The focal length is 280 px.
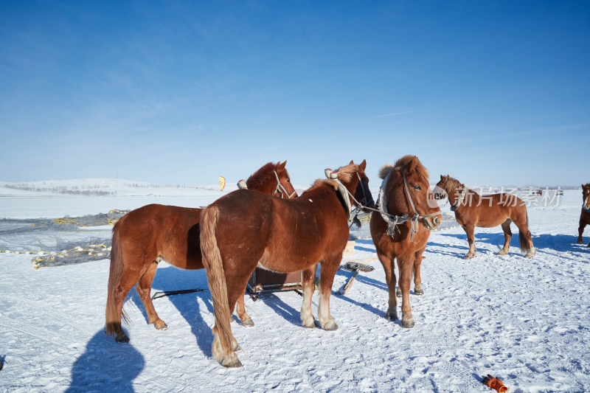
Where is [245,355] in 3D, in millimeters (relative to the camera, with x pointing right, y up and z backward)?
(-590, -1917, -3387)

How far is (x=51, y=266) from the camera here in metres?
7.63

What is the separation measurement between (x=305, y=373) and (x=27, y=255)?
10204 mm

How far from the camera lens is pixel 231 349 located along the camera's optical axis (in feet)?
10.0

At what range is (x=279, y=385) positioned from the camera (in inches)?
108

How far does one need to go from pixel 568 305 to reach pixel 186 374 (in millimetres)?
5897

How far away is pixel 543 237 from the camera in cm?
1086

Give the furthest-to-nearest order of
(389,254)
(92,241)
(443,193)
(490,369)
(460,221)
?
(92,241)
(460,221)
(443,193)
(389,254)
(490,369)

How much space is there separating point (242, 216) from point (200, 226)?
452 mm

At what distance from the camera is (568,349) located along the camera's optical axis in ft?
10.7

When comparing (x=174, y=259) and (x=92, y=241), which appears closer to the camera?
(x=174, y=259)

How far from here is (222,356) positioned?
312 cm

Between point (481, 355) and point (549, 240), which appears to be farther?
point (549, 240)

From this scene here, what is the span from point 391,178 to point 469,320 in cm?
246

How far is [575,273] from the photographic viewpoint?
21.1ft

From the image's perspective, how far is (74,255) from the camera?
28.5 ft

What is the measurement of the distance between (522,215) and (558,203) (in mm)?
27227

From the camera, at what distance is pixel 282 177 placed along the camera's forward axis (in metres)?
5.04

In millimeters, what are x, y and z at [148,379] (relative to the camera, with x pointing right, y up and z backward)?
(-1500, -1874, -2883)

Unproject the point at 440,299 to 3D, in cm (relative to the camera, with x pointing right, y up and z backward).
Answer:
(268, -190, -517)

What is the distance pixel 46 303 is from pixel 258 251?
15.0 feet

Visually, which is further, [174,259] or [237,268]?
[174,259]

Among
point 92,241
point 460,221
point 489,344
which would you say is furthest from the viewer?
point 92,241
